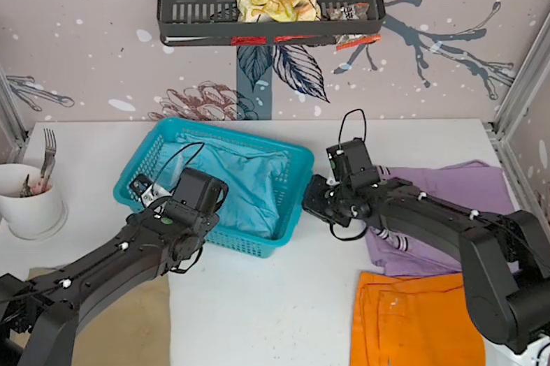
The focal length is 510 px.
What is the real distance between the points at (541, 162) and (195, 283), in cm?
81.3
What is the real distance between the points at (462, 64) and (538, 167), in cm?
28.6
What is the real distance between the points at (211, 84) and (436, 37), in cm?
51.3
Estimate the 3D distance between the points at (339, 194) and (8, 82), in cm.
80.6
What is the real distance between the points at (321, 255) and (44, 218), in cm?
54.9
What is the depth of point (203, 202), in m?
0.727
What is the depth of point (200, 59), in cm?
115.2
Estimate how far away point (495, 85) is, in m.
1.215
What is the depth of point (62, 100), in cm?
122.4
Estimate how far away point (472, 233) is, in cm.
56.7
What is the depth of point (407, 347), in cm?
86.4
